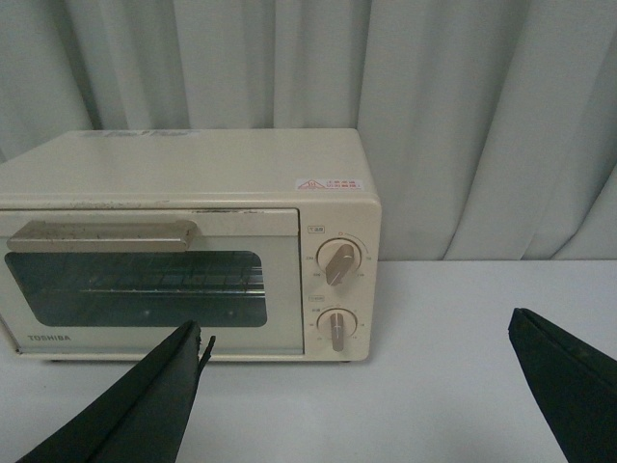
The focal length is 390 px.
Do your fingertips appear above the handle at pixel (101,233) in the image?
No.
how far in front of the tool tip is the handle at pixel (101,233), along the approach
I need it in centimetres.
That'd be 17.0 cm.
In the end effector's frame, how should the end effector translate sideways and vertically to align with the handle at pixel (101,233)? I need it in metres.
It's 0.162 m to the left and 0.071 m down in the gripper's frame.
